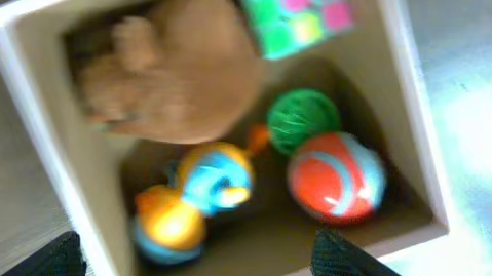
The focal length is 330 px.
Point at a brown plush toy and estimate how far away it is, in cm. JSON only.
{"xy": [172, 88], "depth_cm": 17.6}
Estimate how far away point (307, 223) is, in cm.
23.0
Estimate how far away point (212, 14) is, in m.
0.163
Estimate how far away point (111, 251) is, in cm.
19.1
